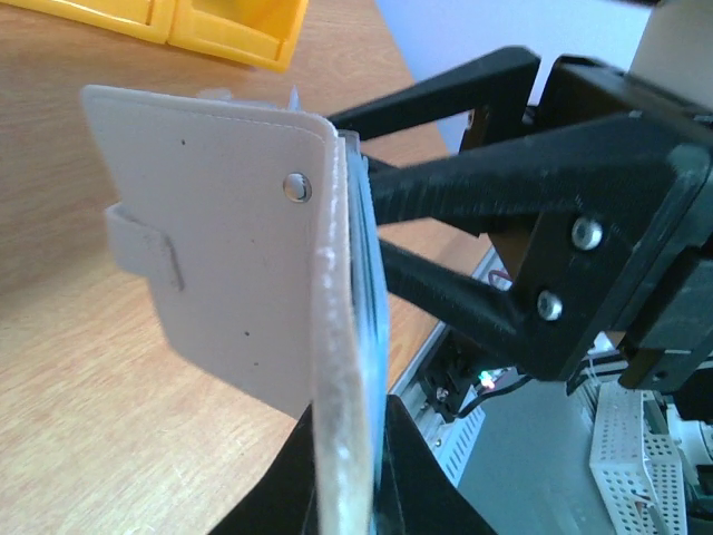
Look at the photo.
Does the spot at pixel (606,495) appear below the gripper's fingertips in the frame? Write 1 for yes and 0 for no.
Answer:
1.
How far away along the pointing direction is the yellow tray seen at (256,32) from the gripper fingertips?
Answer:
Approx. 34.4 centimetres.
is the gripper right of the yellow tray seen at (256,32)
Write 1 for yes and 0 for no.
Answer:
1
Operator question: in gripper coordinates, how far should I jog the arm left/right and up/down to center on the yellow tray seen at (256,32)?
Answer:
Left 8.8 centimetres; up 8.8 centimetres.
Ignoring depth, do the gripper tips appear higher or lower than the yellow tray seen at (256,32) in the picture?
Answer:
Lower.
